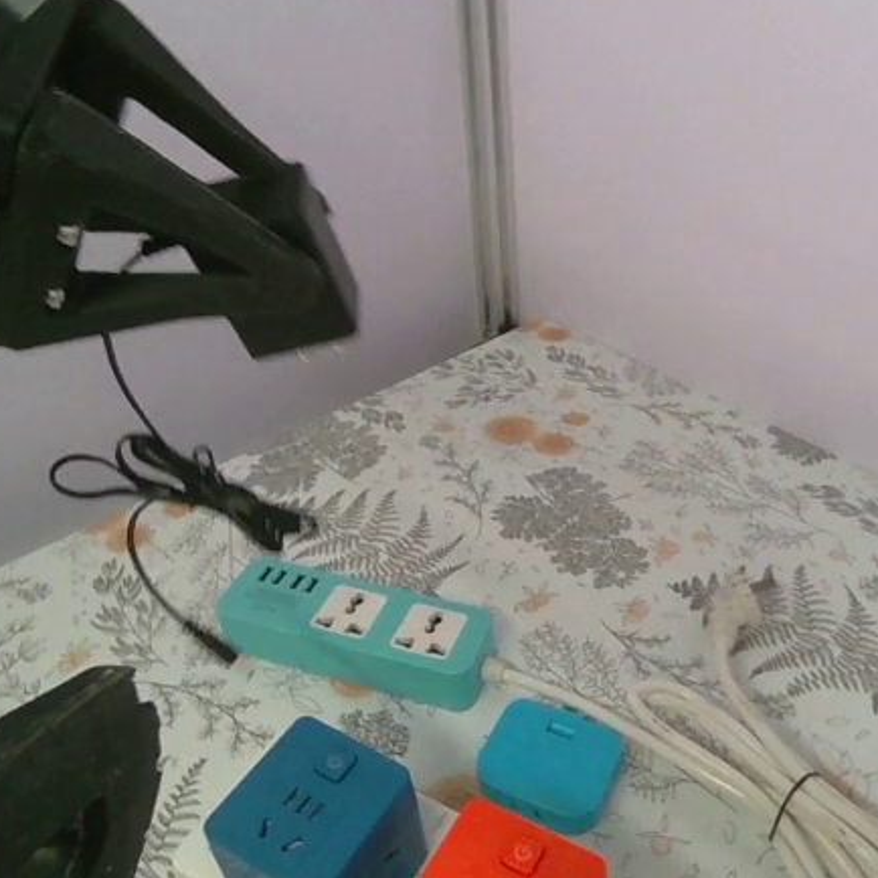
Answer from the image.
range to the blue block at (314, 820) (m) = 0.325
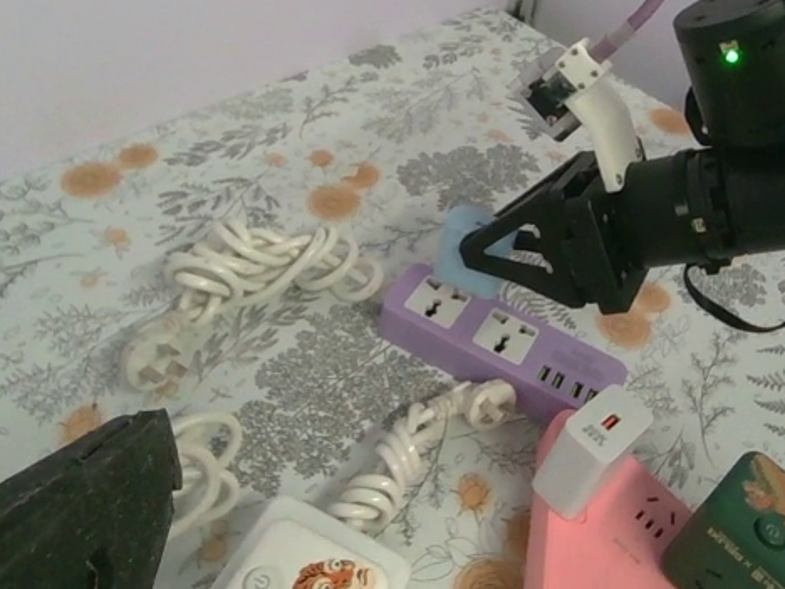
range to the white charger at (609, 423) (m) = 0.359
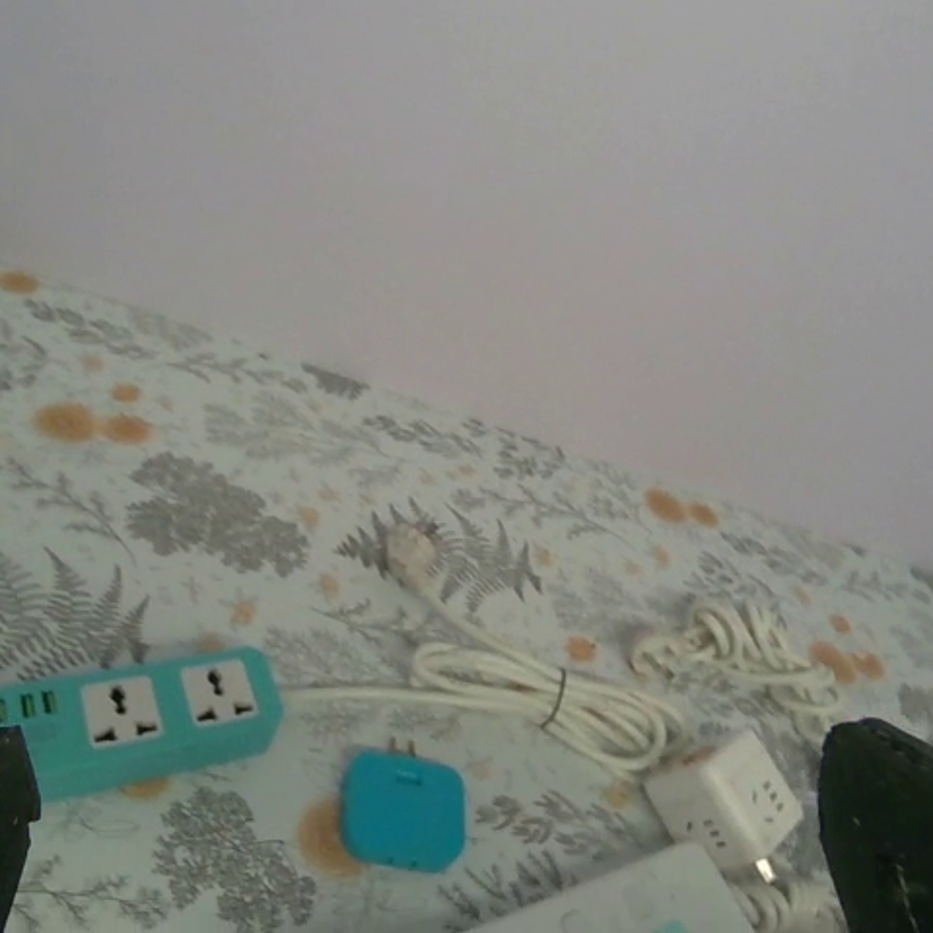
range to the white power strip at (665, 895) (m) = 0.439
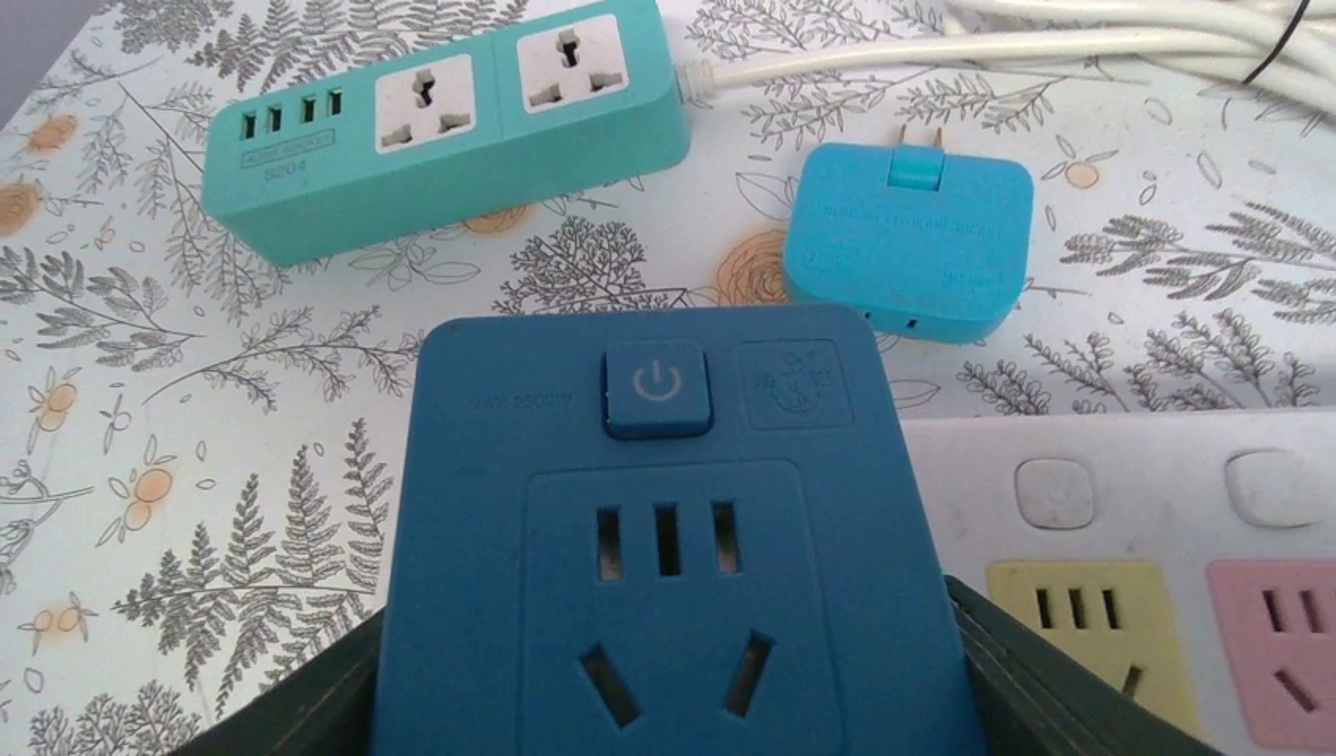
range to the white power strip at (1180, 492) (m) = 0.141
